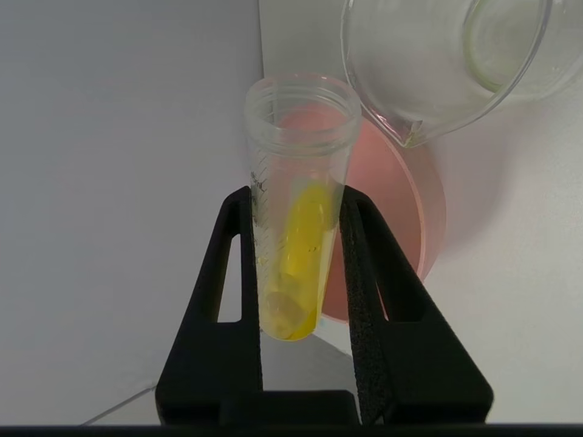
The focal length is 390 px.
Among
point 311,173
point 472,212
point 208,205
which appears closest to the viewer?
point 311,173

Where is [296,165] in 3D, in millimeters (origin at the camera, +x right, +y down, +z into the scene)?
(1, -14, 105)

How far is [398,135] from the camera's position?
178 millimetres

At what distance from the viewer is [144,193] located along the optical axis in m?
0.314

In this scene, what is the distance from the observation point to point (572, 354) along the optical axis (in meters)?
0.251

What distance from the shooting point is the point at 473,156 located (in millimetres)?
260

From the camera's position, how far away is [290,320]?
0.469ft

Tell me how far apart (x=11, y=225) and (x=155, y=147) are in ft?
0.385

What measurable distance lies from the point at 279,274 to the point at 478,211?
18.8cm

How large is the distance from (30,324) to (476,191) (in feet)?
1.071

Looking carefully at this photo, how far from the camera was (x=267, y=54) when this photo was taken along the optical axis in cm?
36.2

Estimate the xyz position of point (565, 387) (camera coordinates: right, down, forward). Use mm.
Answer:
(173, 107, 259)

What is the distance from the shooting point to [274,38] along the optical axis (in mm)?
352

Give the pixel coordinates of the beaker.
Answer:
[463,60]

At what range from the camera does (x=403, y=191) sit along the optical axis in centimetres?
28.7

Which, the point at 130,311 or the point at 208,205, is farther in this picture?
the point at 208,205

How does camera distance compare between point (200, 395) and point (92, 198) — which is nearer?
point (200, 395)

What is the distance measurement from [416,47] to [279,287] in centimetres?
20.6
